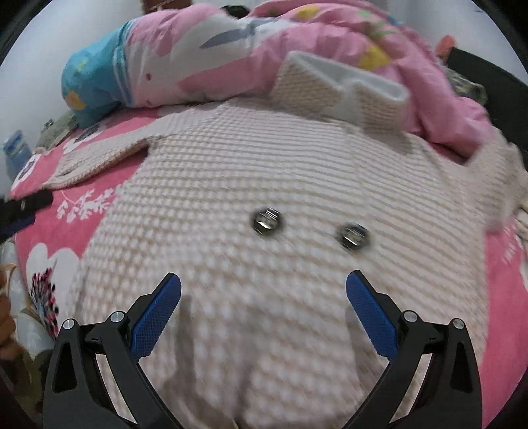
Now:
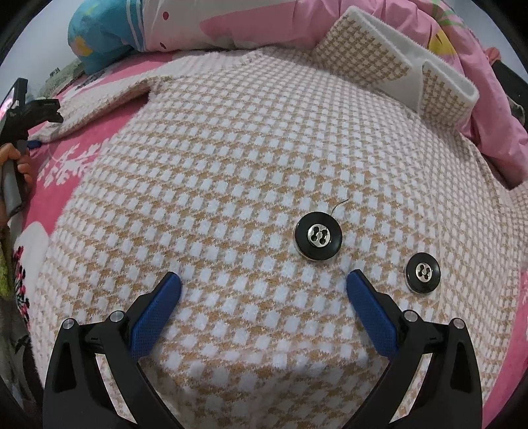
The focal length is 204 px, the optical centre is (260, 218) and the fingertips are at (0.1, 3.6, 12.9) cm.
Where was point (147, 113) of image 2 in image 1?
[149, 163]
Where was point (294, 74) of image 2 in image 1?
[254, 119]
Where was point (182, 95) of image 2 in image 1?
[173, 149]
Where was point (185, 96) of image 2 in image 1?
[175, 150]
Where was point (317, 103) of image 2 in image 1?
[272, 140]
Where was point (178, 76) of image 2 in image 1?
[168, 134]
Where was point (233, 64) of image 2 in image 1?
[207, 119]
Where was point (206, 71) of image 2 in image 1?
[187, 128]
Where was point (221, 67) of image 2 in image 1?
[198, 123]
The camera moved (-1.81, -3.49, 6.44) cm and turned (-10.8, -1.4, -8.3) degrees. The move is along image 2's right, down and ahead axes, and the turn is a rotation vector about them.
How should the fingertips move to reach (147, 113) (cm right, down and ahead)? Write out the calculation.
Same point in image 1: (149, 163)
Lens distortion: too large to triangulate
Depth by eye ≈ 15.2 cm
Right of the camera ≈ -10.8 cm
Down from the camera ≈ -10.0 cm
Offset = (right, down, depth) − fingertips = (-10.8, -10.0, 15.2) − (0.1, 3.6, 12.9) = (-10.9, -13.6, 2.3) cm
Between the fingers? no
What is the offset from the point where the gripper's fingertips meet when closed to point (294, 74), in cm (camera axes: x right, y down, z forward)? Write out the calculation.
Same point in image 1: (254, 119)
Lens distortion: too large to triangulate
Depth by eye ≈ 20.4 cm
Right of the camera ≈ 4.2 cm
Down from the camera ≈ -17.9 cm
Offset = (right, down, depth) − fingertips = (4.2, -17.9, 20.4) − (0.1, 3.6, 12.9) = (4.1, -21.5, 7.5) cm
Between the fingers? no
